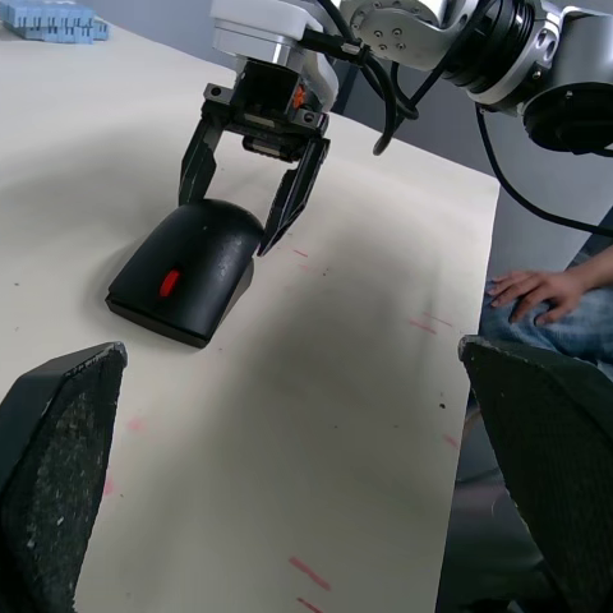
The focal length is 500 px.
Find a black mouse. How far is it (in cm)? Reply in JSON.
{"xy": [176, 286], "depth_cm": 25.7}
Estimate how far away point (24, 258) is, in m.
0.286
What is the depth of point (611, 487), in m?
0.062
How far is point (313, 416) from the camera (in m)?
0.238
